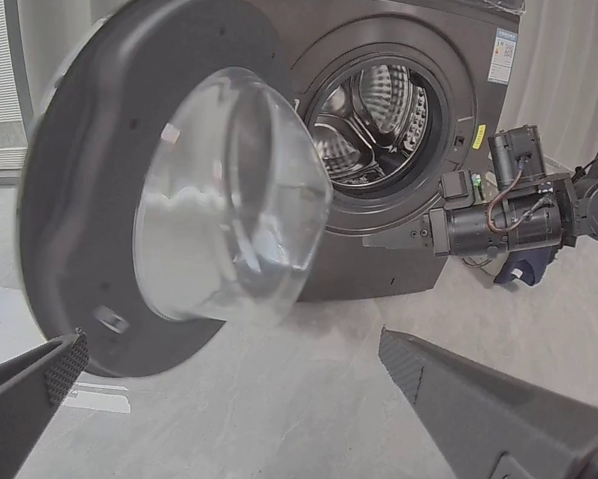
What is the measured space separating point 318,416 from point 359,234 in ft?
1.311

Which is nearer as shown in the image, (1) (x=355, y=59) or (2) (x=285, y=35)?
(2) (x=285, y=35)

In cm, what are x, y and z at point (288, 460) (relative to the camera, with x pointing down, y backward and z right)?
(41.6, -54.7, -0.2)

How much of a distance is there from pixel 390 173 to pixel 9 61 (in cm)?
143.4

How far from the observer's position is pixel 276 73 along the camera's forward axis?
0.379 metres

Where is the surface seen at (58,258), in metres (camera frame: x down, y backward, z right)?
(0.020, -0.188, -0.171)

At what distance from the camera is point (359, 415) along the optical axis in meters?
0.640

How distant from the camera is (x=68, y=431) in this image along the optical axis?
475 mm

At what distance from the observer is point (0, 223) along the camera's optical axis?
87.1cm

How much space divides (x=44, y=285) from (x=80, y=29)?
96.8cm

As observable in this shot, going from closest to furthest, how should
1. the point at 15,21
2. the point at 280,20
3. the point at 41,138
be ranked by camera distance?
the point at 41,138 < the point at 280,20 < the point at 15,21

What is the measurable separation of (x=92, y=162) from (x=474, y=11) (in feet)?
2.214

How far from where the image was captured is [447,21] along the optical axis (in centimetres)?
47.7

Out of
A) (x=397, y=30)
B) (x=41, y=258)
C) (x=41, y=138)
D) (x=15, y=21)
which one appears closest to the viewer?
(x=41, y=138)

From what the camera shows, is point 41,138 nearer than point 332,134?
Yes

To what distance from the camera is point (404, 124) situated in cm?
73.3

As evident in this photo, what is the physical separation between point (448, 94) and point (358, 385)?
635 mm

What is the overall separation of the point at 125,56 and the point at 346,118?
0.748 m

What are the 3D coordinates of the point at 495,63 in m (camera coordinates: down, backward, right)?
(-0.334, -0.548, 0.427)

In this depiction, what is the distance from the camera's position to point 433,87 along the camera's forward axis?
55.8 centimetres

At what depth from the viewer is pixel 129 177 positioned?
0.696 ft

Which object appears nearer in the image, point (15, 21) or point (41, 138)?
point (41, 138)

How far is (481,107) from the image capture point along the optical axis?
60.4 cm
